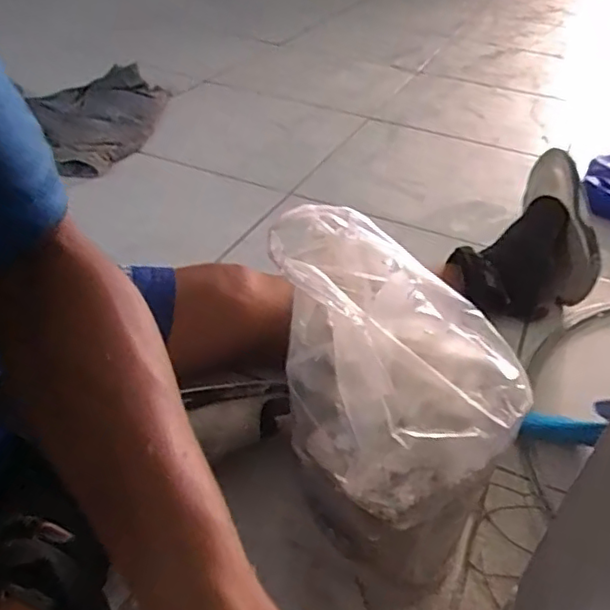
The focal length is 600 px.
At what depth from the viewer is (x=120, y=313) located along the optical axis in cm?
29.2

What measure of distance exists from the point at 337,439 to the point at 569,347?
1.318 ft

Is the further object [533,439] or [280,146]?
[280,146]

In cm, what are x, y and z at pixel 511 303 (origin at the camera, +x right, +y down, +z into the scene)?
(25.4, -0.2, 74.0)

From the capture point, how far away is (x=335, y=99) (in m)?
1.41

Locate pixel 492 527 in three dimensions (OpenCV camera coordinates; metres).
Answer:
(0.163, 0.193, 0.523)

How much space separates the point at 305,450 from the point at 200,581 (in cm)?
24.0

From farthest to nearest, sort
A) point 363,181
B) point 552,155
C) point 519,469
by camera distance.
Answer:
point 363,181 → point 552,155 → point 519,469

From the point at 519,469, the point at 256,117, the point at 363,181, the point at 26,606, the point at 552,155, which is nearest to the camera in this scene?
the point at 26,606

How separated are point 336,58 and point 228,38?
489 mm

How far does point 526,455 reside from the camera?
0.58 m

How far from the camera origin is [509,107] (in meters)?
1.48

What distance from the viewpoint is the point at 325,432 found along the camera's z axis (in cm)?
45.0

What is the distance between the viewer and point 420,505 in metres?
0.42

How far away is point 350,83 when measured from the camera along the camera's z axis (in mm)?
1485

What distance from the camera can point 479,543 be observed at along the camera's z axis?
1.678 ft

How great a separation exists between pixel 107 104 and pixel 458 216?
73.1cm

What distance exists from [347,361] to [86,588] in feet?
0.80

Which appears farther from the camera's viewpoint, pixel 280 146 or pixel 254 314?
pixel 280 146

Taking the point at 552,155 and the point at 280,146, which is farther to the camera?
the point at 280,146

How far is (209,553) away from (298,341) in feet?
0.89

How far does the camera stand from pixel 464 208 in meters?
0.98

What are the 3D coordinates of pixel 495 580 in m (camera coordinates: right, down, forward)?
(0.153, 0.222, 0.485)
